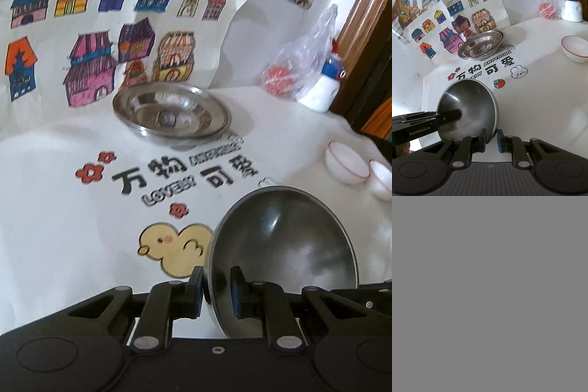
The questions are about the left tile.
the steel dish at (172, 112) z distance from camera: 34.7 centimetres
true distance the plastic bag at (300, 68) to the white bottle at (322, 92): 8.8 centimetres
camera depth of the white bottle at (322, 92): 48.0 centimetres
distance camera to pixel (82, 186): 23.5 centimetres
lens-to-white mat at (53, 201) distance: 21.4 centimetres
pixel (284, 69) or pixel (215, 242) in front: pixel (215, 242)
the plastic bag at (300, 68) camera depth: 43.7 centimetres
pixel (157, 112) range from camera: 33.6 centimetres
